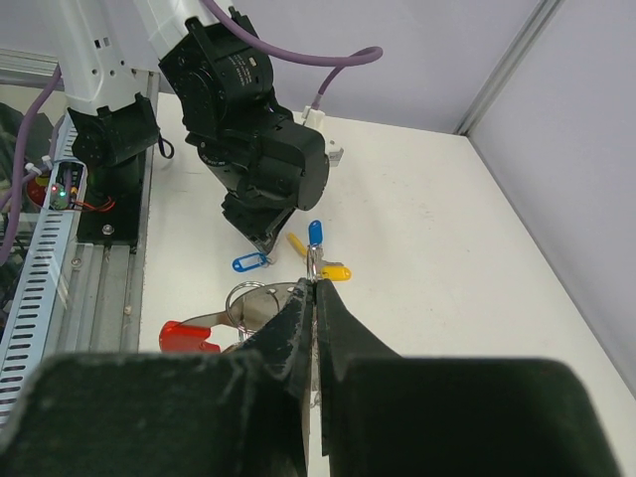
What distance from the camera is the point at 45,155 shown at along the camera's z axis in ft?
1.85

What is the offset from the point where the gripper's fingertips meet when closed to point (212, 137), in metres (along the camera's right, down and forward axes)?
(-0.091, -0.107, 0.182)

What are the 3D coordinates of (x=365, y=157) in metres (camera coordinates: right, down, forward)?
(0.090, -0.165, 0.763)

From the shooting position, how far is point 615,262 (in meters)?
0.64

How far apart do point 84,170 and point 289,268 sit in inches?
12.82

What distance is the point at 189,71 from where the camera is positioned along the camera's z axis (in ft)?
0.99

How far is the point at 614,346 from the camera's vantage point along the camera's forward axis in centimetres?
63.4

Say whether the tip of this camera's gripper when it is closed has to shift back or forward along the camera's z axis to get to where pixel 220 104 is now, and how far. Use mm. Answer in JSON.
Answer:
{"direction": "forward", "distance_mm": 161}

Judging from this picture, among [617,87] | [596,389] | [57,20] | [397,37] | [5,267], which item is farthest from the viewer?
[397,37]

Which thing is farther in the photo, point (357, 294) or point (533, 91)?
point (533, 91)

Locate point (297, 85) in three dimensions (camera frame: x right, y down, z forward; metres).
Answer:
(-0.046, -0.326, 0.810)

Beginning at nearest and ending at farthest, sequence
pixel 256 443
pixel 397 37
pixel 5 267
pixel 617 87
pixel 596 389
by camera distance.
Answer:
pixel 256 443, pixel 5 267, pixel 596 389, pixel 617 87, pixel 397 37

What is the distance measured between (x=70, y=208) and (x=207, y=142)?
276mm

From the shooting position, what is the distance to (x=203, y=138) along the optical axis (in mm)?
348

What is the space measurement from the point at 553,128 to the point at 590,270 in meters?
0.29

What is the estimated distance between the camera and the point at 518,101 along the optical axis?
0.84m

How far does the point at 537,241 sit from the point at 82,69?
2.628ft

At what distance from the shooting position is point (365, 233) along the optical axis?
0.63 metres

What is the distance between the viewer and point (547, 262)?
0.73 m

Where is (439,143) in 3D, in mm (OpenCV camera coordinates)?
(275, -223, 882)

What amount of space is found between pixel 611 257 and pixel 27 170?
0.91 meters

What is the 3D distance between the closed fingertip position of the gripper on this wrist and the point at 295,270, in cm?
39.8

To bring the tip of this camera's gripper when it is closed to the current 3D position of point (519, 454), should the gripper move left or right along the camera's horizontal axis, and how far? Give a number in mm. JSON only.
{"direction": "right", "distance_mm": 17}

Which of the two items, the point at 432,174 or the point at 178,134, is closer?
the point at 178,134

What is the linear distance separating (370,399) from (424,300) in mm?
576

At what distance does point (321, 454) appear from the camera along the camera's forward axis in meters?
0.07

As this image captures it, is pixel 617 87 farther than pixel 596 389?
Yes
